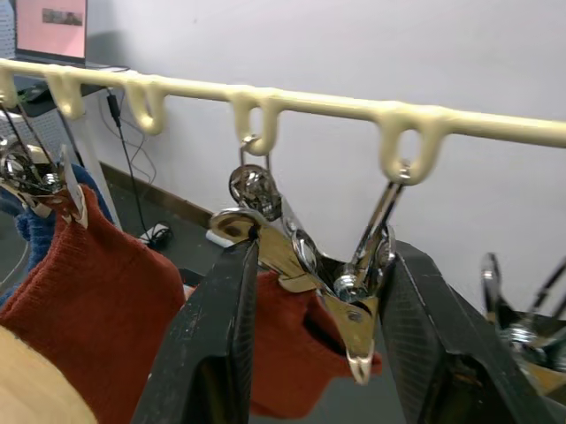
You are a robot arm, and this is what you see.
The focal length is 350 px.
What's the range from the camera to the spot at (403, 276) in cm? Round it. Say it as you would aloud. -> eight centimetres
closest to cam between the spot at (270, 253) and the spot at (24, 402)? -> the spot at (270, 253)
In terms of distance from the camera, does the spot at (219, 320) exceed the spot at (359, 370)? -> nope
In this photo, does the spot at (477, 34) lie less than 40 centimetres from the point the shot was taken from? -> nope
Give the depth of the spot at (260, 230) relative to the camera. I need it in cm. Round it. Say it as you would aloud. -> ten centimetres
